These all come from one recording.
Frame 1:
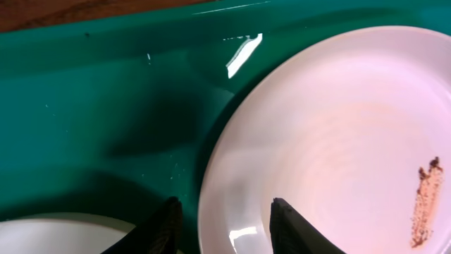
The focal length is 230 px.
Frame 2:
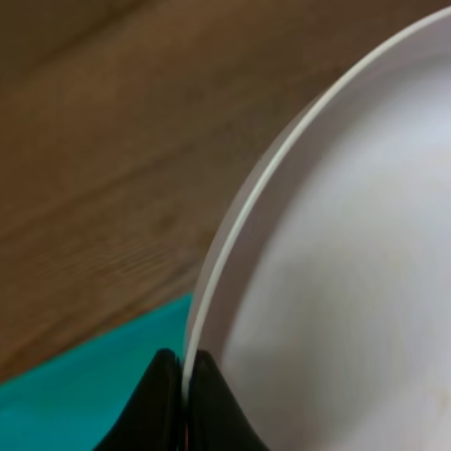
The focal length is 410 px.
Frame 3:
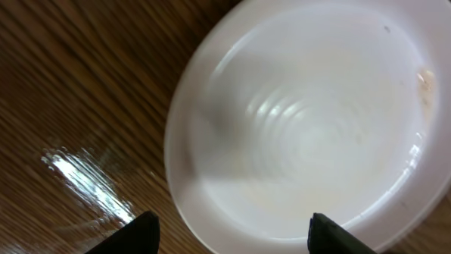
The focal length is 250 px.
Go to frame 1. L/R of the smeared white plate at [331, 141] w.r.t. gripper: right
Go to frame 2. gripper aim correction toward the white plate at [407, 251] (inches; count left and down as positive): (-2.4, -0.7)
